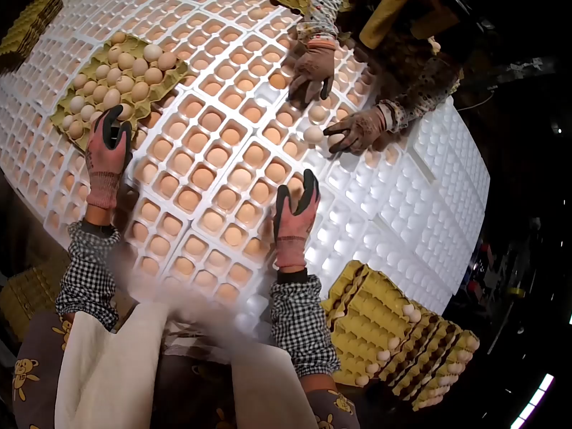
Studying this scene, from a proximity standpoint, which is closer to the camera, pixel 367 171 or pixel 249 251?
pixel 249 251

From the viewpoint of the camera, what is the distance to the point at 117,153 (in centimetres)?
24.3

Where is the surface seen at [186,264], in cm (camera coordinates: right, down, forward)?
(-22.8, 11.8, 46.0)

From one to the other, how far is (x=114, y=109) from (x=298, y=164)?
392 millimetres

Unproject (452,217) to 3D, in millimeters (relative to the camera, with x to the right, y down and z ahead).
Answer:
(670, 13, 691)

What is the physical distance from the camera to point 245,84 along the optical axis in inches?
17.86

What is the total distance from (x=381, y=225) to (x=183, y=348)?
1.801 feet

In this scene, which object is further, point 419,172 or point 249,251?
point 419,172

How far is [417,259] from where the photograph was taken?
2.105ft

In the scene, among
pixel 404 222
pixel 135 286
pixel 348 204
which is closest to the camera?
pixel 135 286

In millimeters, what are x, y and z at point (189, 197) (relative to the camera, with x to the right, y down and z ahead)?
(-208, -37, 442)

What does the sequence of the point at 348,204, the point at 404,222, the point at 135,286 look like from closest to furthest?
the point at 135,286 < the point at 348,204 < the point at 404,222

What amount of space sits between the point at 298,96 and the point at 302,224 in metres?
0.286

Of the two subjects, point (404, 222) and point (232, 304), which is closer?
point (232, 304)

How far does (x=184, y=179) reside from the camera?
1.347ft

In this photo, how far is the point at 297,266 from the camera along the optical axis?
14.08 inches

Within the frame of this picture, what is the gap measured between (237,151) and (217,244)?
200mm

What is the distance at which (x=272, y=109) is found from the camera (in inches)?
17.83

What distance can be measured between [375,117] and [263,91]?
27.4cm

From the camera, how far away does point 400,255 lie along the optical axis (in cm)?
61.1

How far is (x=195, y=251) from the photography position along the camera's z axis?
461 millimetres

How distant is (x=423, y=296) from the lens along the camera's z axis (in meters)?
0.684

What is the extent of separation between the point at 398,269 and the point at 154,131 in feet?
2.497
